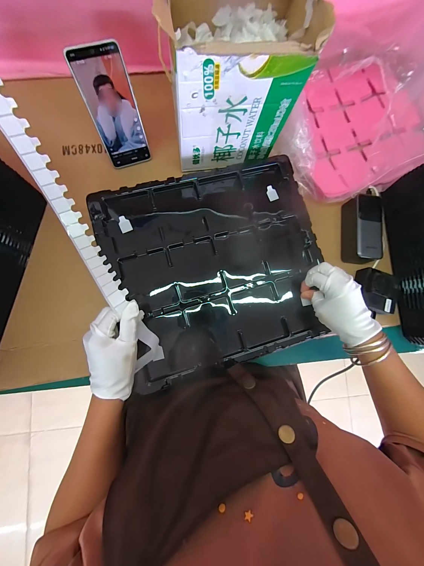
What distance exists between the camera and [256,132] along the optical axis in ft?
1.26

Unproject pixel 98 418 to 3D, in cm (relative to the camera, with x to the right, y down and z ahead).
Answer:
(-15.7, 18.7, 30.5)

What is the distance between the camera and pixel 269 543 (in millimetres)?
174

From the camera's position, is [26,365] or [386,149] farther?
[386,149]

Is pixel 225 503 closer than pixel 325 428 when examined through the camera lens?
Yes

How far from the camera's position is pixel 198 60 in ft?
0.85

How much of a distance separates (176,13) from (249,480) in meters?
0.59

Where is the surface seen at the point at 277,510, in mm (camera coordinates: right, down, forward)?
(56, 196, 190)

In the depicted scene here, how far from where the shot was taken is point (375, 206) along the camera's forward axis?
1.433ft

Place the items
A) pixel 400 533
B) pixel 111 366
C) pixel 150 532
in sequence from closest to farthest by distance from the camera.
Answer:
1. pixel 400 533
2. pixel 150 532
3. pixel 111 366

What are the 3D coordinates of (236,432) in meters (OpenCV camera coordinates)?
(0.026, 0.162, 0.239)

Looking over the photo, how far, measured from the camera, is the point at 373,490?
0.618ft

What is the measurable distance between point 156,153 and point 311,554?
0.57 meters

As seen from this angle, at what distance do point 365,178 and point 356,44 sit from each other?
29.5cm

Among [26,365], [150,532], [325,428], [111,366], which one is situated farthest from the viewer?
[26,365]

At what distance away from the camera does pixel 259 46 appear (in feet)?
0.86

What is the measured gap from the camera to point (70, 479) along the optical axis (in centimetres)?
30.8

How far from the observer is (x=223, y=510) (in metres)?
0.20

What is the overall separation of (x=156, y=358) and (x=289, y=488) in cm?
22.7

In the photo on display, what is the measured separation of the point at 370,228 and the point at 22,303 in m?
0.66

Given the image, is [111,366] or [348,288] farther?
[348,288]

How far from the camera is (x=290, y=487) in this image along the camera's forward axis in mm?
203

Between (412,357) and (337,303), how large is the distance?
1630 mm
